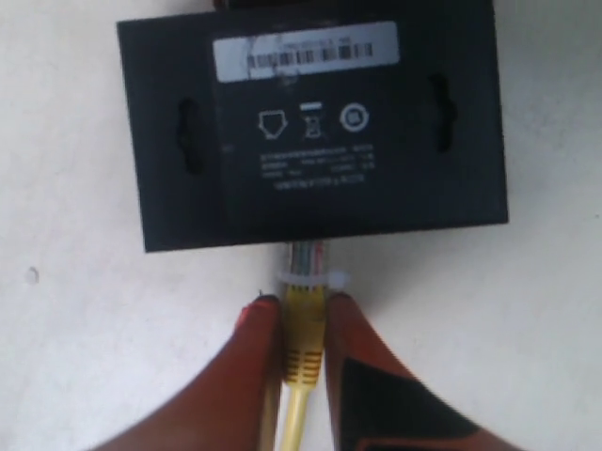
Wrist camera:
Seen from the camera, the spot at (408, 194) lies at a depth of 0.10 meters.
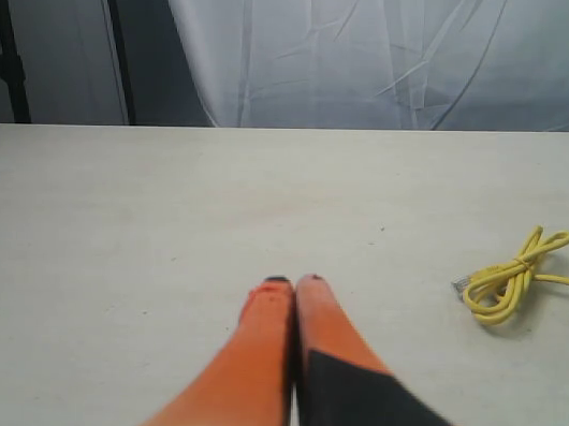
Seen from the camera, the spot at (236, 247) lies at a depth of 0.46 meters.
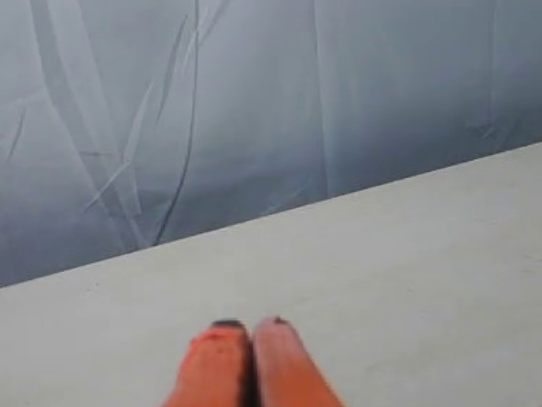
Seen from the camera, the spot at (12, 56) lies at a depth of 0.69 meters.
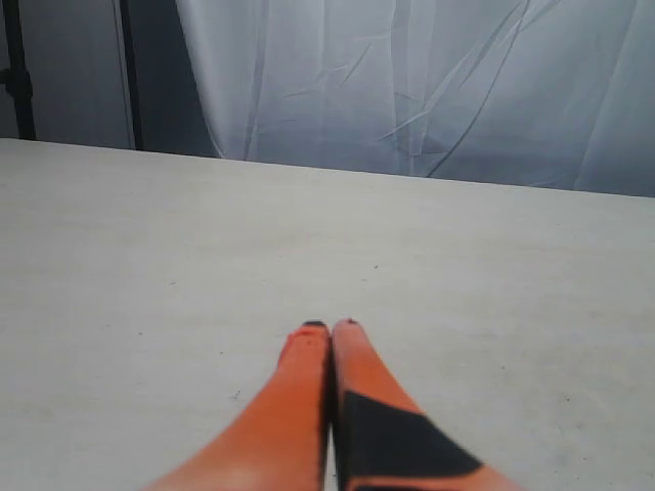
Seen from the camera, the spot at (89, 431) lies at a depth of 0.31 meters.
